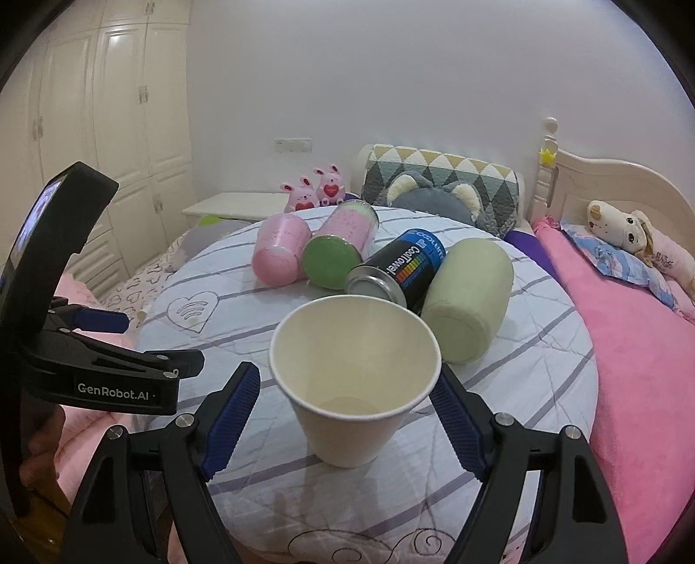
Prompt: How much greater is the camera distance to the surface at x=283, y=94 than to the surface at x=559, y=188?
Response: Approx. 28.6 cm.

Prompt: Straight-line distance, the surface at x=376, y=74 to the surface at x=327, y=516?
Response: Approx. 141.7 cm.

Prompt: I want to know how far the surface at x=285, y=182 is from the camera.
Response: Approx. 146.7 cm.

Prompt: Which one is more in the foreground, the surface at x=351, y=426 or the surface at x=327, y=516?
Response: The surface at x=351, y=426.

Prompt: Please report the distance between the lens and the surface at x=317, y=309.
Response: Approx. 13.4 cm.

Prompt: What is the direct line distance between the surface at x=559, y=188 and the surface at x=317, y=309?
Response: Approx. 132.0 cm.

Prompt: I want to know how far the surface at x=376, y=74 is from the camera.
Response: Approx. 91.6 cm.

